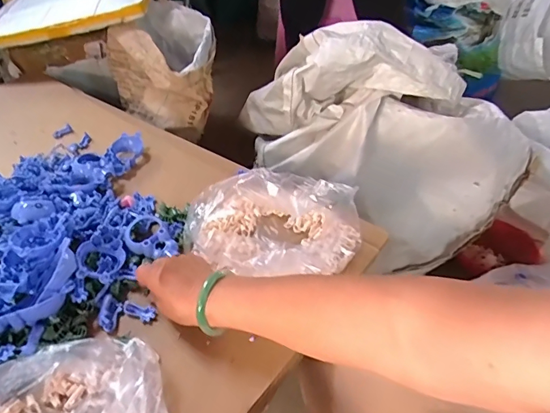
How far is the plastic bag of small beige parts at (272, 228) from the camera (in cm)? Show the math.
Endpoints: (185, 223), (360, 222)
True size ≈ 22.8 cm
Apparent size = sqrt((360 - 185)^2 + (223 - 222)^2) = 175 px
Focal length ≈ 430 px
Depth = focal length * true size / apparent size = 430 * 22.8 / 175 = 56.0 cm
